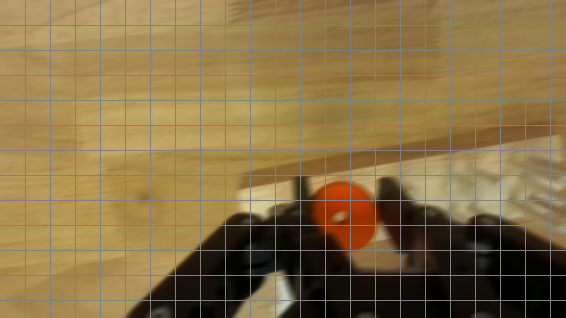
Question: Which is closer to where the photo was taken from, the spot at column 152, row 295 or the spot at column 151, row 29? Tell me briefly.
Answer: The closer one is the spot at column 152, row 295.

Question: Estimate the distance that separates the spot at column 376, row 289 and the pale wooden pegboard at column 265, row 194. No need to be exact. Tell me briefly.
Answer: Close to 15 centimeters.

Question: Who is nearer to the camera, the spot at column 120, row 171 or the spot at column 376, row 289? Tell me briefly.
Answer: The spot at column 376, row 289 is closer.

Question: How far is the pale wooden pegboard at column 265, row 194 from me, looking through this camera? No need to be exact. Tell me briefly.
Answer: Around 23 centimeters.

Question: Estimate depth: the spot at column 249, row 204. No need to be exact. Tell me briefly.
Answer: The spot at column 249, row 204 sits about 23 centimeters away.

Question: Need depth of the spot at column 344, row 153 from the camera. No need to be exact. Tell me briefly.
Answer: That's 23 centimeters.

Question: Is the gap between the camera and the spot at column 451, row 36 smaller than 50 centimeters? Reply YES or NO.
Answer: YES

